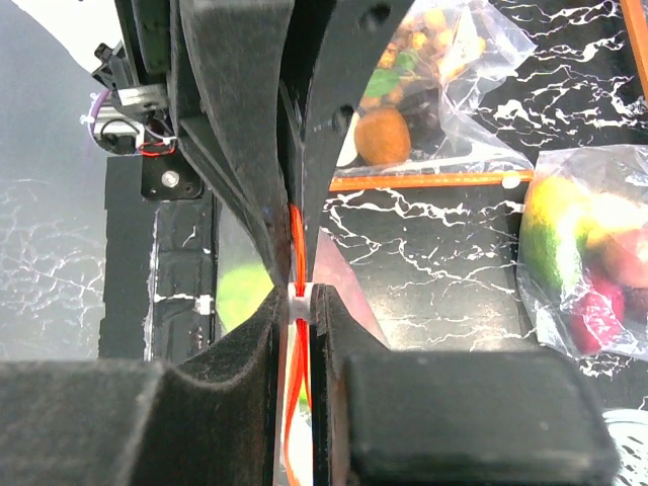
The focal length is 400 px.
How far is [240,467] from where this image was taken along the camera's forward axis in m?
0.064

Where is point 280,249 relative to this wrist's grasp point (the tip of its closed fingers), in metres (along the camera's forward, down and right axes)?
(-0.002, -0.016, -0.008)

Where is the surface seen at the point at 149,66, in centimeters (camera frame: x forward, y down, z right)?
(11.2, -5.1, -5.0)

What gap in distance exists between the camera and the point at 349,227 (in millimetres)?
454

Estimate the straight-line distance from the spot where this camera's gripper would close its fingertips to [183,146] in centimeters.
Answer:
7.6

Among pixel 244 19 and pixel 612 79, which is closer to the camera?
pixel 244 19

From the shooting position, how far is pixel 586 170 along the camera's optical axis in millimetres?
406

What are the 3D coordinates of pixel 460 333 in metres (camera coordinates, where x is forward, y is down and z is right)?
(0.434, 0.095, 0.148)

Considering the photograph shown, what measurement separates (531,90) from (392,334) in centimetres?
35.1

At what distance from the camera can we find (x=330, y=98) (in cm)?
11.1

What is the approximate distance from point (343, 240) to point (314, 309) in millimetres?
322

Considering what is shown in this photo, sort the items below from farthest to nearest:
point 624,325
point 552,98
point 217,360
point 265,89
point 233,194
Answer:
point 552,98 → point 624,325 → point 233,194 → point 265,89 → point 217,360

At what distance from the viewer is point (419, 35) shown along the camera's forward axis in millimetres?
389

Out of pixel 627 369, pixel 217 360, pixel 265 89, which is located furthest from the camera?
pixel 627 369

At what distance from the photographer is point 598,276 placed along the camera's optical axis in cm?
38.9

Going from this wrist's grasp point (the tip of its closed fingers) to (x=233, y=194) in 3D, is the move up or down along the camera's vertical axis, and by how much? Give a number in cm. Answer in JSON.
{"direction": "up", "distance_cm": 3.8}

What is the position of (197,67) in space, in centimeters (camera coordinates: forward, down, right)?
(8.6, -3.9, -2.8)

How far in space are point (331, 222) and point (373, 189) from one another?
6.3cm

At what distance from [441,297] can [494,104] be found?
0.821 feet

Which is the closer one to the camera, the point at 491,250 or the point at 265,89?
the point at 265,89

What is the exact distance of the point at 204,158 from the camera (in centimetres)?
16.0

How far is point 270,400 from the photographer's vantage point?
0.083m

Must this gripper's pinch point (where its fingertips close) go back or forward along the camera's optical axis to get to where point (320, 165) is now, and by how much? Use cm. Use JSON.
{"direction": "back", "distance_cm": 2.0}

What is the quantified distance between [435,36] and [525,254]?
24.4 cm

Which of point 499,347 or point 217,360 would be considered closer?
point 217,360

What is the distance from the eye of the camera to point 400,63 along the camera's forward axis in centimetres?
38.8

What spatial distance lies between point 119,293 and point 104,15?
26.8 centimetres
